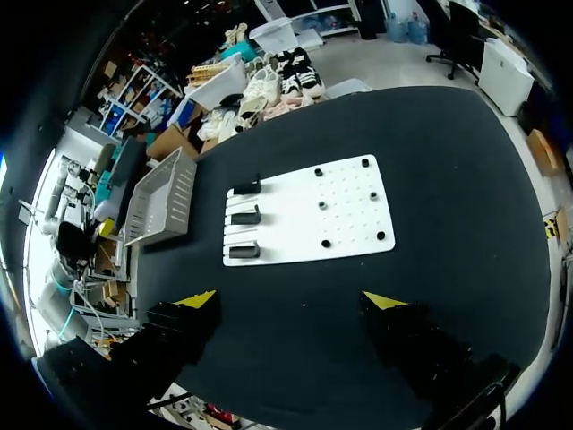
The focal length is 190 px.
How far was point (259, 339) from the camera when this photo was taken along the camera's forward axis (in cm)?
28.4

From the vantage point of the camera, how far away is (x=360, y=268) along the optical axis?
25.4 cm

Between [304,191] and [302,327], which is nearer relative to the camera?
[302,327]

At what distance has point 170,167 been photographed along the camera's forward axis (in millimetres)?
490

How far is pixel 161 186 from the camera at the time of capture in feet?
1.86

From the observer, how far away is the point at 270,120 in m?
0.42

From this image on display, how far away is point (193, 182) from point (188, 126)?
164.1 centimetres

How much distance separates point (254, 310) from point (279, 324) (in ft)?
0.17

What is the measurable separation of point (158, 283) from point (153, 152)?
1365 millimetres

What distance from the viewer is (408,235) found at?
0.23 m

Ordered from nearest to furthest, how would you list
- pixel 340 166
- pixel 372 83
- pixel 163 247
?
1. pixel 340 166
2. pixel 163 247
3. pixel 372 83

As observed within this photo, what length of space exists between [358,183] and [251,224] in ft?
0.65

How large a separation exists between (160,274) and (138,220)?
0.27m

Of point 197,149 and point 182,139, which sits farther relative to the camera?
point 197,149

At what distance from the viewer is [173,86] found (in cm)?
210.9

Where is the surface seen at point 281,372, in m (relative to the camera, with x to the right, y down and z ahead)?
(-0.015, 0.252, 0.252)

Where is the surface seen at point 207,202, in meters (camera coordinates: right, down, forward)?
(-0.201, -0.053, 0.423)

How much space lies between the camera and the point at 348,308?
0.24m

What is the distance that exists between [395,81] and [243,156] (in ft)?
5.66

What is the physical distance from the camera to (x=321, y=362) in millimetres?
235

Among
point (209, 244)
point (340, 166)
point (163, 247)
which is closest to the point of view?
point (340, 166)

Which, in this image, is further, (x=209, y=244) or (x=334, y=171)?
(x=209, y=244)

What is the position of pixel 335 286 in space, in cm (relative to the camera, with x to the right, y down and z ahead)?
(6.6, 9.0, 26.2)
